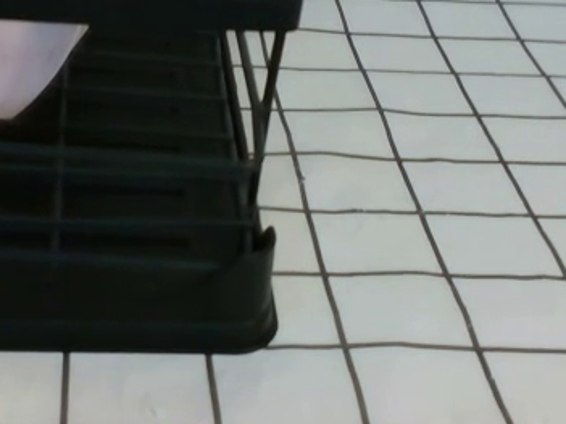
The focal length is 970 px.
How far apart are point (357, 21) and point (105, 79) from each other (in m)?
0.177

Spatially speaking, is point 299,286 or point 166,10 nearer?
point 166,10

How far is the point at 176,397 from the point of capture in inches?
13.15

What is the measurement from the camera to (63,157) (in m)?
0.339

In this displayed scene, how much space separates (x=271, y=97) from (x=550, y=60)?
30.0 centimetres

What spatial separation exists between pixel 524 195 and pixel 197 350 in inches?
7.66

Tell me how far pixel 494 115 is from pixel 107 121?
206 mm

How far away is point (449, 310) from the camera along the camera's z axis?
15.70 inches

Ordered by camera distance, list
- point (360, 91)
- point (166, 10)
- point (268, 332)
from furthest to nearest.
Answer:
point (360, 91)
point (268, 332)
point (166, 10)

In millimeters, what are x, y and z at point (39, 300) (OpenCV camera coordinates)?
(-87, 32, 340)

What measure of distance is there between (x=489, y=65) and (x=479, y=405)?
25.6cm

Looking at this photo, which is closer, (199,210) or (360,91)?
(199,210)

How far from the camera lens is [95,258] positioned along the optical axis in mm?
352

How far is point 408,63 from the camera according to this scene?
1.810 feet

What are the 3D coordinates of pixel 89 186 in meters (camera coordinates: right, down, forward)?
(-0.079, -0.011, 0.393)

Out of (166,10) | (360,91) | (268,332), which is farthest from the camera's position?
(360,91)

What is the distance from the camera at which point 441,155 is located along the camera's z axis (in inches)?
19.08

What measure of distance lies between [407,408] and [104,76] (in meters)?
0.221

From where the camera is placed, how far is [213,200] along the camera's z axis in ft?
1.307

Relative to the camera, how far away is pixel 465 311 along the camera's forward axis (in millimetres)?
400

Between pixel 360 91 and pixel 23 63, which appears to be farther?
pixel 360 91

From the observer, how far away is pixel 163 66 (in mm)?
483

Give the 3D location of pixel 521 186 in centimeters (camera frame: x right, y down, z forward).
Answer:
(11.1, -1.2, 47.6)
